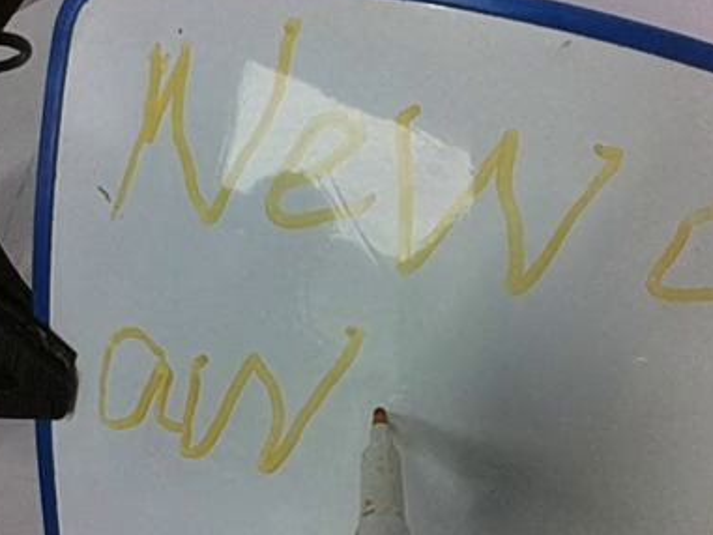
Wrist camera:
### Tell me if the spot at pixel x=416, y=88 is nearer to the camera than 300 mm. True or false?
true

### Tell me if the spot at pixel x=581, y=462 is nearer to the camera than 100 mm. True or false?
false

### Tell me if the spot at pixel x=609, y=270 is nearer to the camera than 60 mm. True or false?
false

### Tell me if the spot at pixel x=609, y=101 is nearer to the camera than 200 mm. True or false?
true

